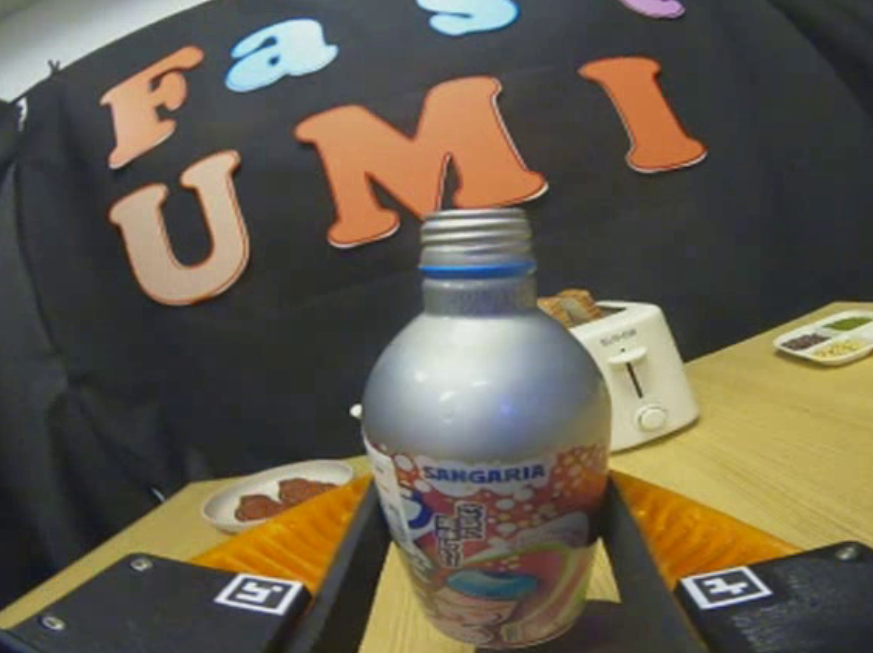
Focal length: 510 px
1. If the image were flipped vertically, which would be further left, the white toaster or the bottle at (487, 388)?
the bottle
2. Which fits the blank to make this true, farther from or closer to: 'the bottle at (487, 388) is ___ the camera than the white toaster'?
closer to
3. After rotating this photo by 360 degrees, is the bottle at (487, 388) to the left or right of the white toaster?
left
